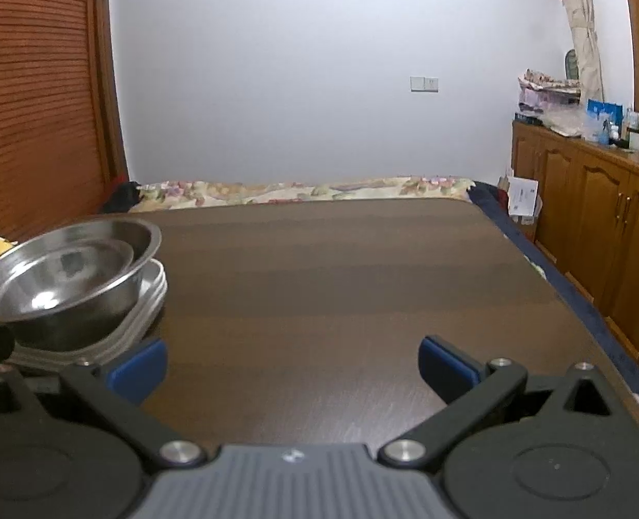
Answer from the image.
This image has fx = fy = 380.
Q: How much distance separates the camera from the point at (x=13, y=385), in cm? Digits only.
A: 5.7
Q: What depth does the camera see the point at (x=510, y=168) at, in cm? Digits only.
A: 222.6
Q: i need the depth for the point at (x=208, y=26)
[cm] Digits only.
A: 194.0
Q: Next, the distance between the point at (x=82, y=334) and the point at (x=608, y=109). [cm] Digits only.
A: 216.6
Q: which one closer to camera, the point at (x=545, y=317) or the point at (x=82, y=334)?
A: point at (x=82, y=334)
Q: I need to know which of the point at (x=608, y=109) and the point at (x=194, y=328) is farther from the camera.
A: point at (x=608, y=109)
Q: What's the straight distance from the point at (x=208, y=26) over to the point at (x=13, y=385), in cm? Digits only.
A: 245.0
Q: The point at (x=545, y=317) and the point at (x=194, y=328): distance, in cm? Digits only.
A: 29.1
